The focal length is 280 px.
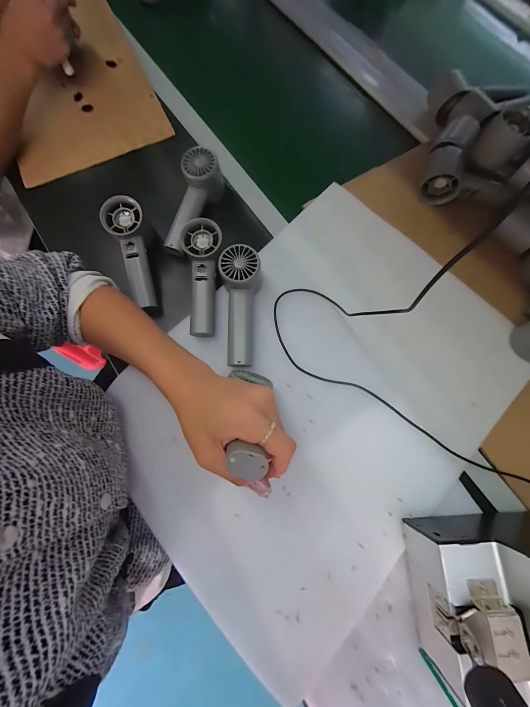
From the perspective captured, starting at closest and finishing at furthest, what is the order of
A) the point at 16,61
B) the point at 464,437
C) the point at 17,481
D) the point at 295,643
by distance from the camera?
the point at 17,481 → the point at 295,643 → the point at 464,437 → the point at 16,61

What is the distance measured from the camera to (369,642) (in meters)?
0.310

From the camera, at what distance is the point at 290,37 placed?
23.44 inches

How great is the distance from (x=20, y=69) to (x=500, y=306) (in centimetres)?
85.8

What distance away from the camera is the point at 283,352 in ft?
1.263

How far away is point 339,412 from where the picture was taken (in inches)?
14.45

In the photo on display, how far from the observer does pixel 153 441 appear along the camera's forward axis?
36.6 cm

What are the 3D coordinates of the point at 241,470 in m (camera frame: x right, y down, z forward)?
(-0.018, 0.091, 0.222)

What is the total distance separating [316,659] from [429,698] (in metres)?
0.131

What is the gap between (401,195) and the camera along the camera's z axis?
0.467 m

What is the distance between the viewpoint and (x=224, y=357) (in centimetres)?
39.9

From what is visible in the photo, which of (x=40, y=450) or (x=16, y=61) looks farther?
(x=16, y=61)

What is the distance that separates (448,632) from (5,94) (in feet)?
3.217

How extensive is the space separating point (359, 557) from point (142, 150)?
0.695 metres

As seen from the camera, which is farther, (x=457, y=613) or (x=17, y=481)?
(x=457, y=613)

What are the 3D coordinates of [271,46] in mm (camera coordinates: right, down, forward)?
(15, -710, 659)

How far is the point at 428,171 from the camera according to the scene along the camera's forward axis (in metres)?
0.432

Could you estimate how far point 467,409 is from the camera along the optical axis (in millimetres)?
369

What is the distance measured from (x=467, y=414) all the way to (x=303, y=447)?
21.7cm

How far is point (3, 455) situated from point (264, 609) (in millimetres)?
296

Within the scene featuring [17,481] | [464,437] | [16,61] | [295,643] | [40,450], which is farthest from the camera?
[16,61]

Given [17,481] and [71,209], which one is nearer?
[17,481]

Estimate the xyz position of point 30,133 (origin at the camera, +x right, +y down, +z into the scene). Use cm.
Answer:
(-43.8, -41.2, 53.2)
